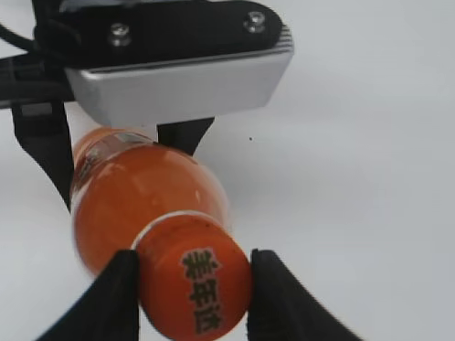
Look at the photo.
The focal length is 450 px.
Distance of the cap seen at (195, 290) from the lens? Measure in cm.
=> 10.8
